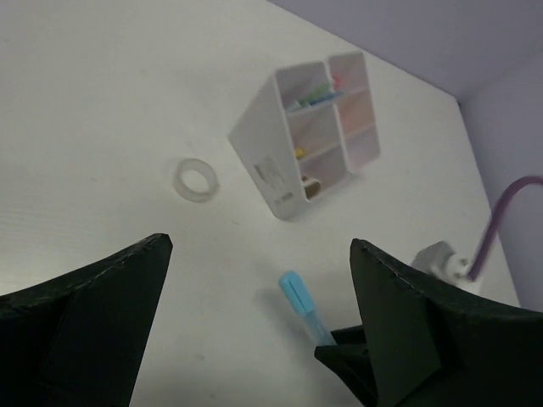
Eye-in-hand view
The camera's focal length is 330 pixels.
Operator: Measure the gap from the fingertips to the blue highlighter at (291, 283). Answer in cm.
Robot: 19.5 cm.
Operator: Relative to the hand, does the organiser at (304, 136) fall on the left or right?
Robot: Right.
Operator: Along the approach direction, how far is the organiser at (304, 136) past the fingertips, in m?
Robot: 0.303 m.
